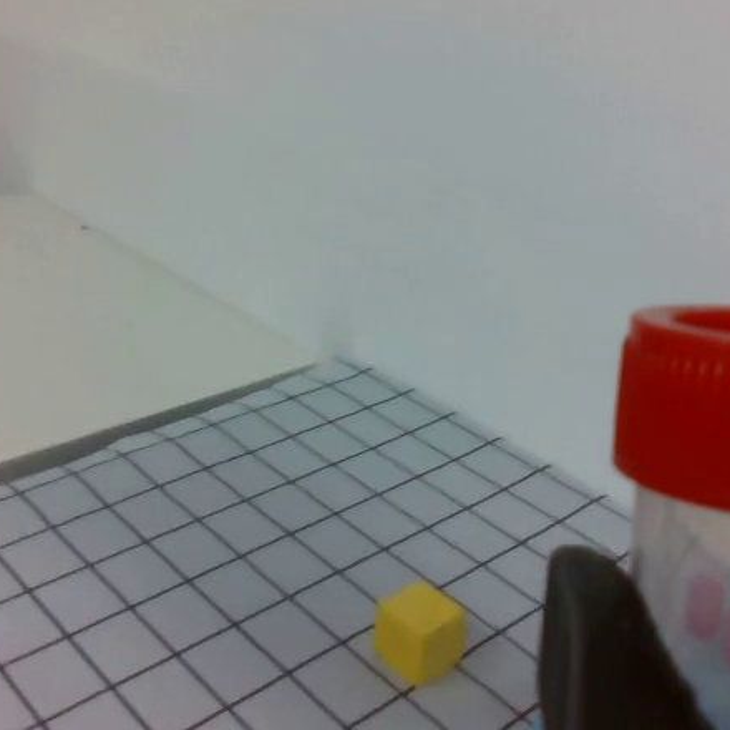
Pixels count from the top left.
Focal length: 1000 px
1. Does the yellow cube measure less than 5 inches from side to side?
Yes
2. From where this photo was taken, how far away is the yellow cube? Reply in plain English.
The camera's distance to the yellow cube comes out to 20.3 inches.
